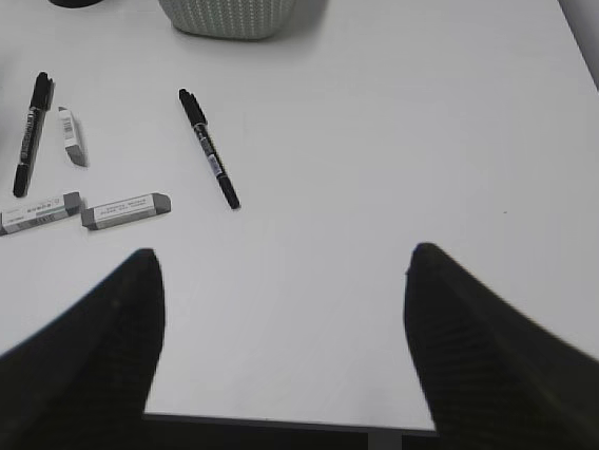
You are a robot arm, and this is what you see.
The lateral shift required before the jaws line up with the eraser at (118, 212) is 4.8 inches left.
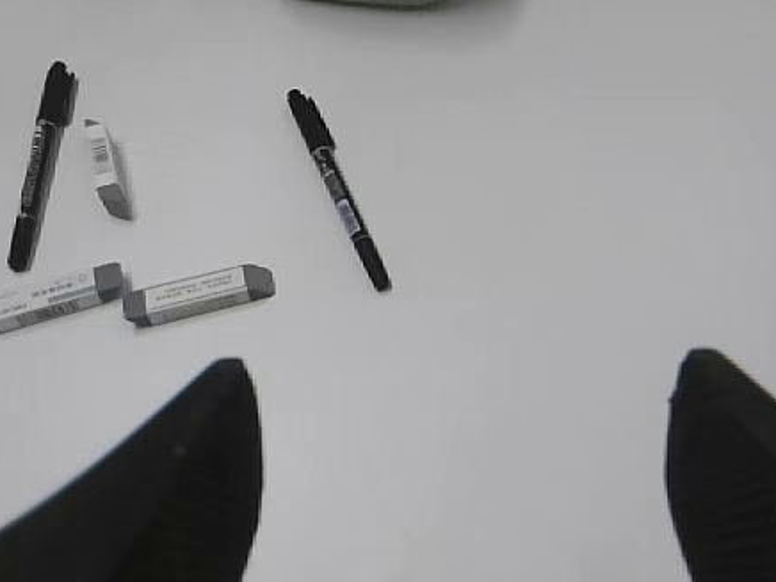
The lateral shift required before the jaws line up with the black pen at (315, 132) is 2.9 inches left.
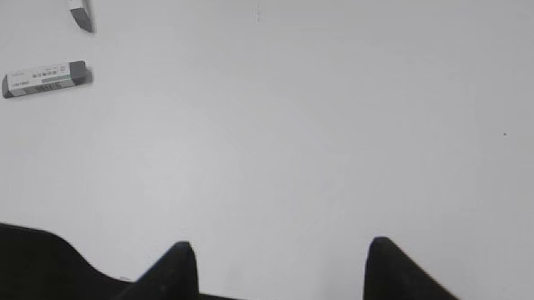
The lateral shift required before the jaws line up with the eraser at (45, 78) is 6.8 inches left.
